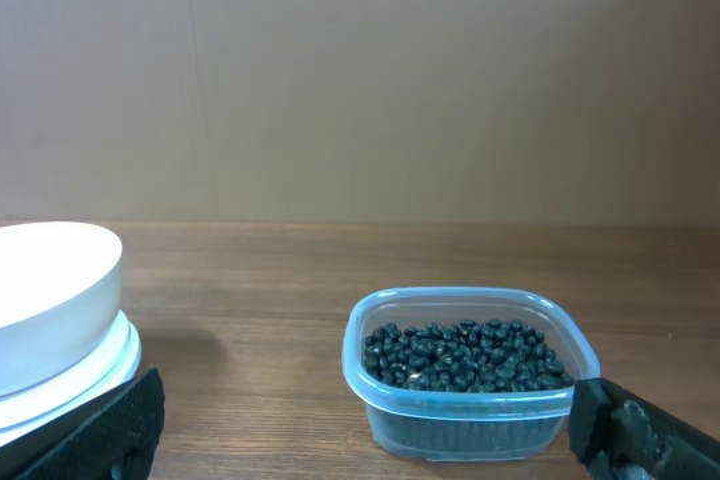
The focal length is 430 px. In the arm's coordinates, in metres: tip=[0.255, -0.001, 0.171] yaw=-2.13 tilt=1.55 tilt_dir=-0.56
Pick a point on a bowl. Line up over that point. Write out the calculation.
Bowl: at (36, 272)
Where the gripper would land: below the image
Gap right in the image ≈ -0.292 m
Gap up in the image ≈ 0.250 m
Image right, in the arm's axes = (cos(yaw), sin(yaw)) = (cos(-2.13), sin(-2.13)) = (-0.531, -0.848)
Image up, in the arm's axes = (-sin(yaw), cos(yaw)) = (0.848, -0.531)
Move = gap right × image right + gap up × image up = -0.292 × (-0.531, -0.848) + 0.250 × (0.848, -0.531) = (0.367, 0.115) m
New position = tip + move = (0.255, -0.001) + (0.367, 0.115) = (0.622, 0.114) m
Length of the move = √(0.367² + 0.115²) = 0.385 m
Lined up to begin with (within 0.02 m)? 0.385 ≥ 0.02, so no
